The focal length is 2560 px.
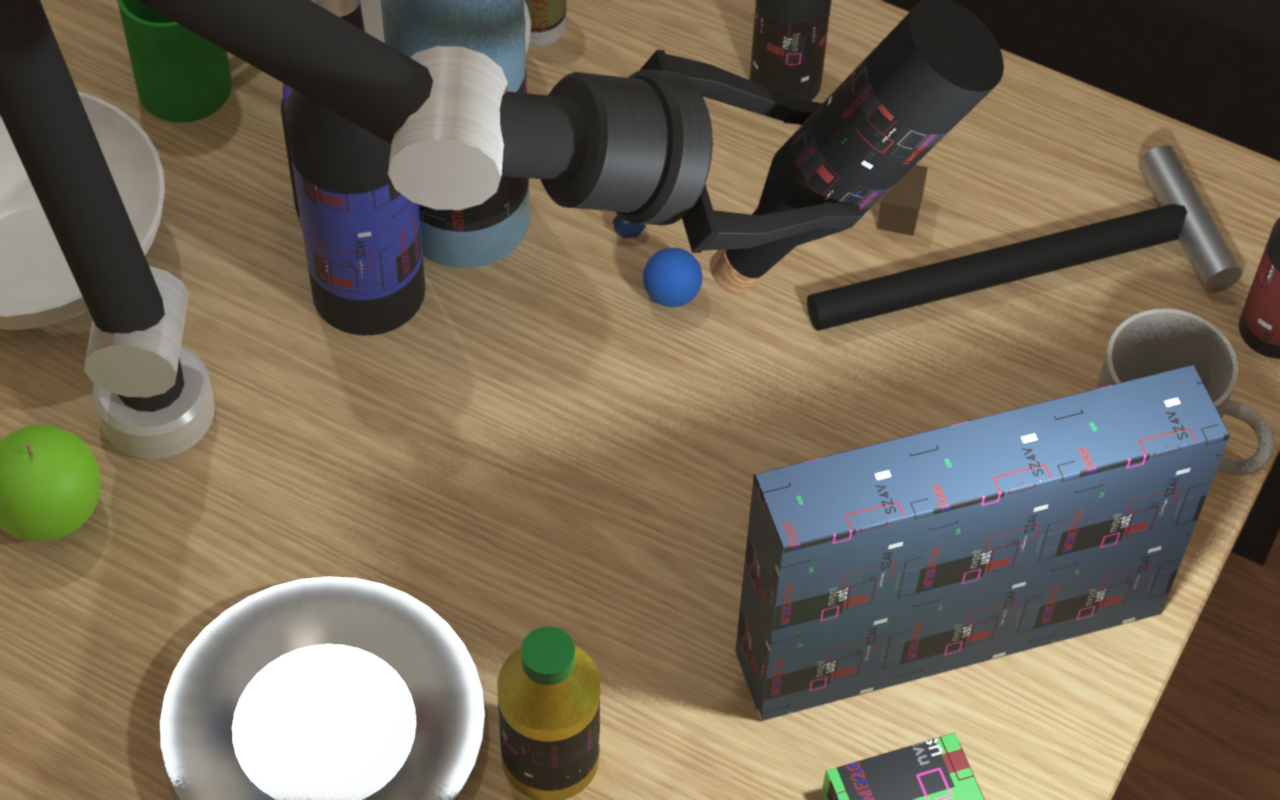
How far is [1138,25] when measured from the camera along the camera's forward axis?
7.148 feet

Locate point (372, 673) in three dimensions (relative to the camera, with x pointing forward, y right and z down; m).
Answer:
(1.552, -0.162, 0.166)

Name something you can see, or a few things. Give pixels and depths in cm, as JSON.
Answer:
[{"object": "bottle", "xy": [549, 716], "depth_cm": 143.1}, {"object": "block", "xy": [903, 203], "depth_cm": 172.9}]

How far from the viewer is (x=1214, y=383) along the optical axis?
63.52 inches

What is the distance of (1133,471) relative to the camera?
1.42 meters

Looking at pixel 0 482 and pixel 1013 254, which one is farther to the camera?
pixel 1013 254

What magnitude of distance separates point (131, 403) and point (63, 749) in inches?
8.88

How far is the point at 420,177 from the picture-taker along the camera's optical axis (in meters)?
1.28

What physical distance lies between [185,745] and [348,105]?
44.4 centimetres

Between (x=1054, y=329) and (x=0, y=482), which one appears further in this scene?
(x=1054, y=329)

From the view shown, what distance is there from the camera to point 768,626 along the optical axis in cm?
145.6

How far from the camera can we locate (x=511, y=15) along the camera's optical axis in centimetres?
155.2

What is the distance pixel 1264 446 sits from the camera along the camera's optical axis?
5.187ft

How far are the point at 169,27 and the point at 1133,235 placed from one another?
26.09 inches

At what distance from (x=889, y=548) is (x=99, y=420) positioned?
21.20 inches

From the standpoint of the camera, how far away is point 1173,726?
2.57 metres

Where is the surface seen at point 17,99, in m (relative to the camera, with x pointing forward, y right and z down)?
(1.369, -0.333, -0.161)

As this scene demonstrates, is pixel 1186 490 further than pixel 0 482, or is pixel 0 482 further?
pixel 0 482
